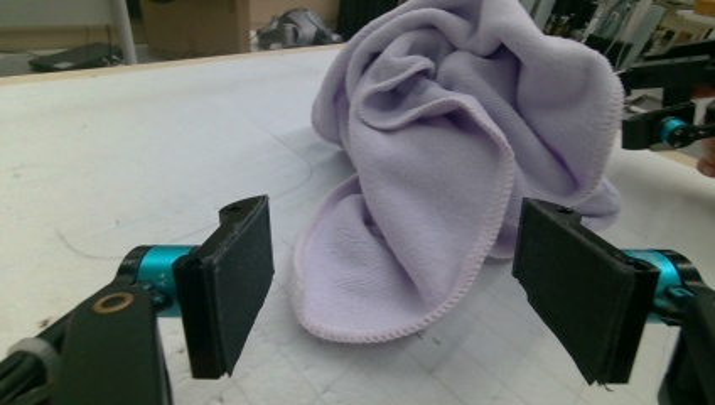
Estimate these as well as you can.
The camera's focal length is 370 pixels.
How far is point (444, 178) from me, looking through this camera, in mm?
162

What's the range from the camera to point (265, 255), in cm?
9.2

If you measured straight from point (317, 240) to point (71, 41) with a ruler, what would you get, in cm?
235.5

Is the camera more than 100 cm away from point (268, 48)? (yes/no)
Yes.

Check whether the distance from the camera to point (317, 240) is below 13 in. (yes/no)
Yes.

